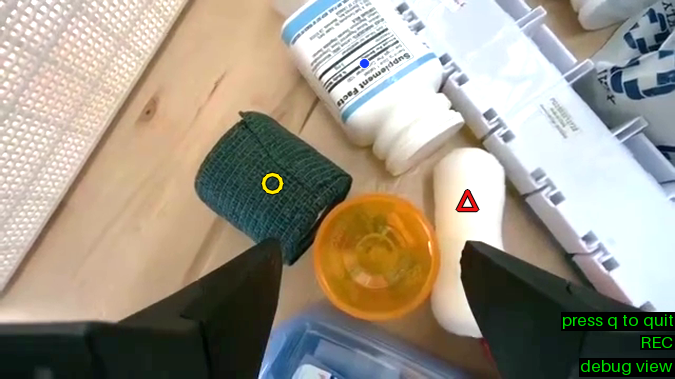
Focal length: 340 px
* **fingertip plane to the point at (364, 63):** 54 millimetres.
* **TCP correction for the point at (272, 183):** Left 37 millimetres; up 12 millimetres.
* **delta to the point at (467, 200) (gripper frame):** Right 43 millimetres; up 4 millimetres; forward 37 millimetres.
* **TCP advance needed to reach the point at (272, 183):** 33 millimetres.
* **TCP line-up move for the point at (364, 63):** Left 0 millimetres; up 58 millimetres.
